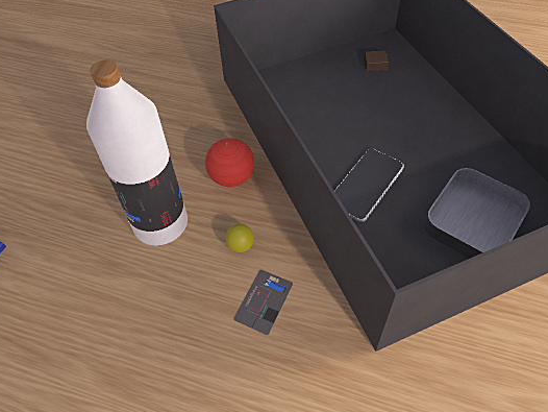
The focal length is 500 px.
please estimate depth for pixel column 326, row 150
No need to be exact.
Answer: 35 inches
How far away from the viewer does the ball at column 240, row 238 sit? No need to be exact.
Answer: 29 inches
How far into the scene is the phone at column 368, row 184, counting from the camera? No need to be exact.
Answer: 33 inches
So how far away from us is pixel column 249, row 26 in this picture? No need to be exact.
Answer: 36 inches
